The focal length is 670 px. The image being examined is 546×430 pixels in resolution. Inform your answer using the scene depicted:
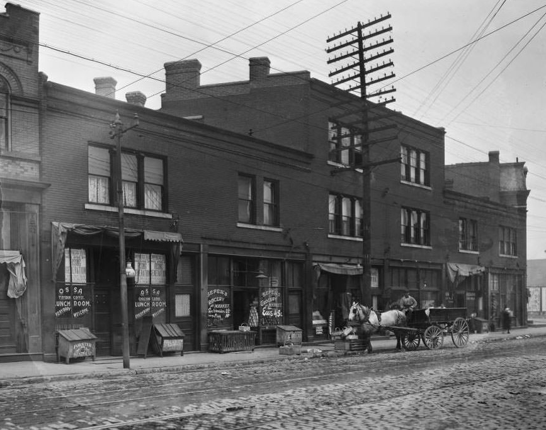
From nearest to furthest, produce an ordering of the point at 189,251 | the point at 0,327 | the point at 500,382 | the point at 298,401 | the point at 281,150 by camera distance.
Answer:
the point at 298,401 → the point at 500,382 → the point at 0,327 → the point at 189,251 → the point at 281,150

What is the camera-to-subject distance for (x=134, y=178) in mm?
22247

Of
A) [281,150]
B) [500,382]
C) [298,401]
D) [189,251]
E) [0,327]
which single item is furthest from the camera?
[281,150]

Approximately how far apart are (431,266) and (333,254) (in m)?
9.94

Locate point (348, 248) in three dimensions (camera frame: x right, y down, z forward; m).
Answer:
(3.58, 1.61, 32.03)

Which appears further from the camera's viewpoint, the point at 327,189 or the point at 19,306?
the point at 327,189

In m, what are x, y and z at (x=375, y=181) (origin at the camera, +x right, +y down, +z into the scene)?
(5.11, -1.70, 33.89)

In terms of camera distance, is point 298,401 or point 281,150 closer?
point 298,401

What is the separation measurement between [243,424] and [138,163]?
14491 millimetres

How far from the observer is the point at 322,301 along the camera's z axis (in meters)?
30.5

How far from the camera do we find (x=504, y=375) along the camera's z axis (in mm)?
15598

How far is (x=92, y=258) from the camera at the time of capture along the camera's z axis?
20.7m

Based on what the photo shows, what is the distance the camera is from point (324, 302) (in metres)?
30.7

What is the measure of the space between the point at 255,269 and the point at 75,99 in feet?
33.2

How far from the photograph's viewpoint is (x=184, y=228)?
2352cm

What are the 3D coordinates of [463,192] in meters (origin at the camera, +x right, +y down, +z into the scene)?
(15.26, -1.81, 54.23)

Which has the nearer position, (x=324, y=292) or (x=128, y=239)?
(x=128, y=239)

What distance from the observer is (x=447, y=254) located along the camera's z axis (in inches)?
1570

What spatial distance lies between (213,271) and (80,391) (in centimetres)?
1227

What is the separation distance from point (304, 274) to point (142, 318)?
912 cm

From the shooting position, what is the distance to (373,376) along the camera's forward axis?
15.4 meters

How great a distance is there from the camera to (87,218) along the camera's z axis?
2048 cm

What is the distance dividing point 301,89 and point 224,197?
305 inches
